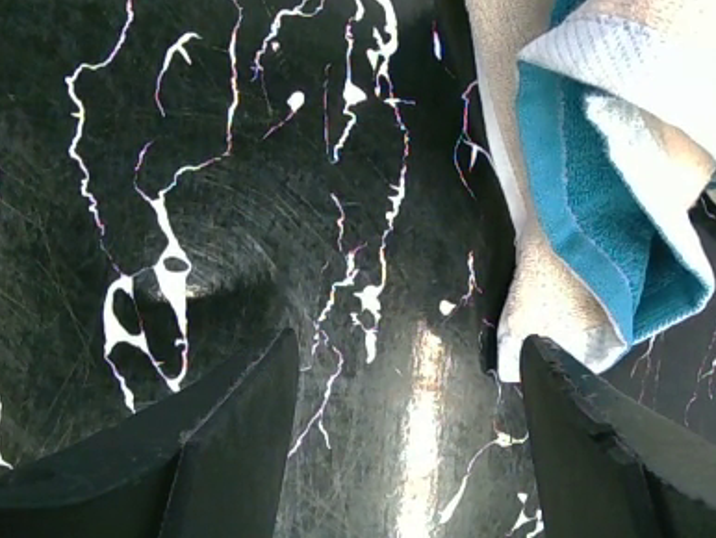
Question: Guess how far the spot at pixel <10, 373> is from the lens.
[1] 1.4 inches
[2] 4.5 inches
[3] 8.1 inches
[4] 2.5 inches
Answer: [3] 8.1 inches

Question: Need depth of the spot at pixel <631, 384> from the camera.
[1] 20.5 inches
[2] 11.9 inches
Answer: [2] 11.9 inches

Question: Relative to the spot at pixel <549, 436>, how far back does the spot at pixel <279, 97> sit?
[1] 4.6 inches
[2] 3.1 inches
[3] 1.4 inches
[4] 2.1 inches
Answer: [1] 4.6 inches

